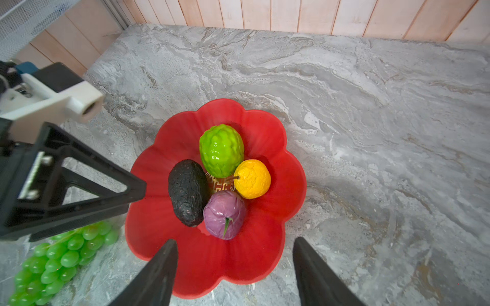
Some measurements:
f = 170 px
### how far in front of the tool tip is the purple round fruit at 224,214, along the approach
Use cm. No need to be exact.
9 cm

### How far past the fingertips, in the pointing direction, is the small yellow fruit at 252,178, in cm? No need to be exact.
12 cm

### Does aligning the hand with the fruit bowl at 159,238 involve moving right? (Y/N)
N

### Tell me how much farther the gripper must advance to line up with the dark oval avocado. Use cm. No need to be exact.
12 cm

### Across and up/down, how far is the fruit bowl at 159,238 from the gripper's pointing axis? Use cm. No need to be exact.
10 cm left and 11 cm down

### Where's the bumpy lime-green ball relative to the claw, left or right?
Left

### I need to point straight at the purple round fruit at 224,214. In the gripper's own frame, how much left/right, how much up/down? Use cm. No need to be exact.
1 cm left and 7 cm down

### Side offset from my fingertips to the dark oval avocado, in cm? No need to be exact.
6 cm left

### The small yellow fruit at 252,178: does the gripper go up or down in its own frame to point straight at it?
Down

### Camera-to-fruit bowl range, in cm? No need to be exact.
23 cm

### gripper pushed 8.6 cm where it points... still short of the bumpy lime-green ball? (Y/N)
Y

